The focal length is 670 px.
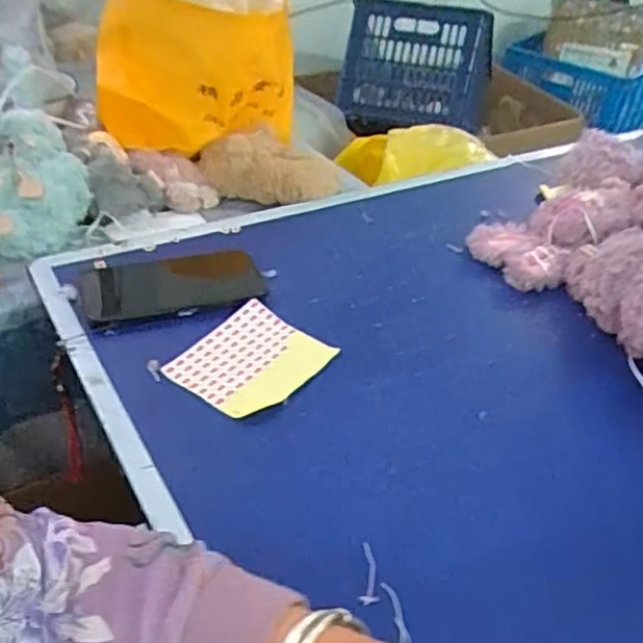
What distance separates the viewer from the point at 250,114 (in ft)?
2.620

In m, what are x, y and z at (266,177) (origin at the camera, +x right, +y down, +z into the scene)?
(-0.063, -0.165, 0.767)

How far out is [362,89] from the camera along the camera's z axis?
1584mm

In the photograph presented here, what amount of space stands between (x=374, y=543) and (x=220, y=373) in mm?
193

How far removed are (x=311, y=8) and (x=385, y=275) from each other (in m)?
1.199

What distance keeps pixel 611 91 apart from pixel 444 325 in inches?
71.24

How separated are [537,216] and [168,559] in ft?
1.920

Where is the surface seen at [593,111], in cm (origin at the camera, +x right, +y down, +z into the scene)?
(87.7, -67.6, 216.0)

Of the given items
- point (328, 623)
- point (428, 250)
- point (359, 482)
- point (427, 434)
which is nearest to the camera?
point (328, 623)

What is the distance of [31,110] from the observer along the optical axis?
69.6cm

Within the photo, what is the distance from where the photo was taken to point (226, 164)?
756 millimetres

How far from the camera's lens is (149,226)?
2.362 feet

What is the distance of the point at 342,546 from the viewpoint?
0.443 metres

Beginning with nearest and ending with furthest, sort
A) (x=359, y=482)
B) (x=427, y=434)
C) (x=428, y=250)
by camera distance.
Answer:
(x=359, y=482), (x=427, y=434), (x=428, y=250)

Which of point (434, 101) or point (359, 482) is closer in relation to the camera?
point (359, 482)

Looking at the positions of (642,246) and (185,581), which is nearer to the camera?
(185,581)

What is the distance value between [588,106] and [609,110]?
0.135 meters

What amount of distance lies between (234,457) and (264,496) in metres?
0.042

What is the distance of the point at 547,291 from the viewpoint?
2.304 ft

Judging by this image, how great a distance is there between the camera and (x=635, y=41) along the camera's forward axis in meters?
2.028

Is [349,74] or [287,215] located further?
[349,74]

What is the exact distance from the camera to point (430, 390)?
22.45 inches

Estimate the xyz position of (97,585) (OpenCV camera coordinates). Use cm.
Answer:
(-10.7, 12.5, 31.8)
